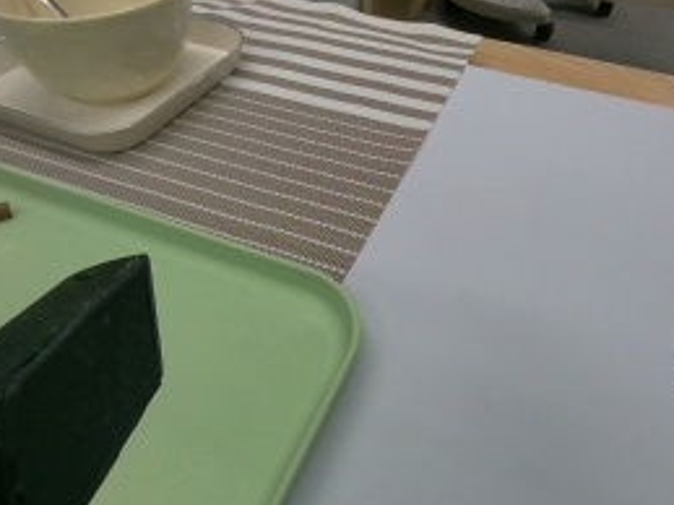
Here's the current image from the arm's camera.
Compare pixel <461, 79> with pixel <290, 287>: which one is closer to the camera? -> pixel <290, 287>
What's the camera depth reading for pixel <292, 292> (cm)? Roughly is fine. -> 25 centimetres
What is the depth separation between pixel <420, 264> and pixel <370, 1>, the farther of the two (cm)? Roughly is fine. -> 120 centimetres
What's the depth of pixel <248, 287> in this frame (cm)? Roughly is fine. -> 26 centimetres
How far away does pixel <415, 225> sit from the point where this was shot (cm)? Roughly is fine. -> 29 centimetres
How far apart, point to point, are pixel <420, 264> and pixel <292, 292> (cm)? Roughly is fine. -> 6 centimetres
